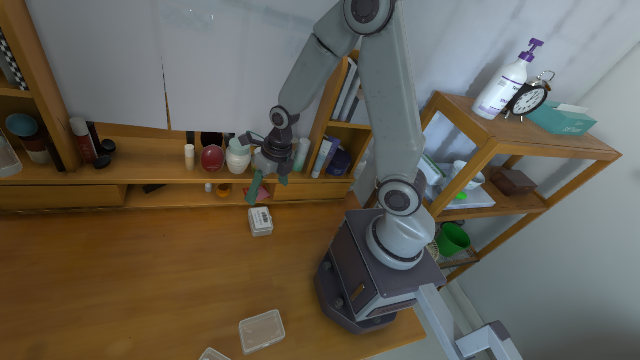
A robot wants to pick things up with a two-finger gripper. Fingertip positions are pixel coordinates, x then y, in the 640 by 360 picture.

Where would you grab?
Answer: [[245, 223], [272, 220]]

